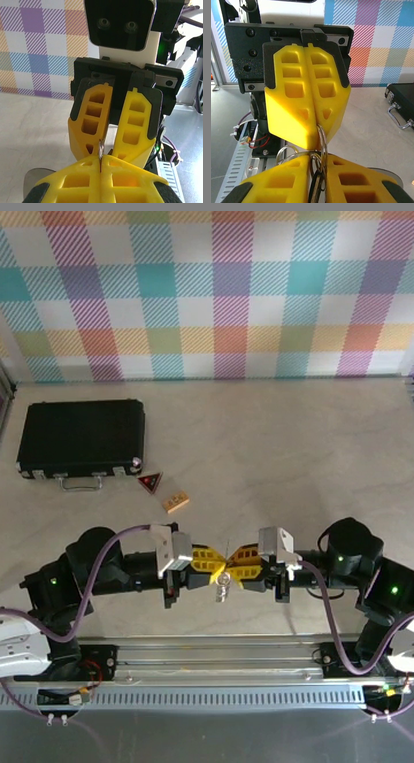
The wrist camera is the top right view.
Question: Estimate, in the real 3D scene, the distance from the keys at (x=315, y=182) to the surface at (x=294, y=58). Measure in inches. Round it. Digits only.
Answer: 3

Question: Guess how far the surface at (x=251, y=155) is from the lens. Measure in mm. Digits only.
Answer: 421

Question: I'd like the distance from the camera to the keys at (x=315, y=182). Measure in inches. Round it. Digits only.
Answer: 3

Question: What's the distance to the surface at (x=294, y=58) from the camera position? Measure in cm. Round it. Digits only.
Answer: 10

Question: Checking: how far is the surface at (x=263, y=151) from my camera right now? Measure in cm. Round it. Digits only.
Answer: 42

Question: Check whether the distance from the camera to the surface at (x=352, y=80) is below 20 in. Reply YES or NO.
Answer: NO.

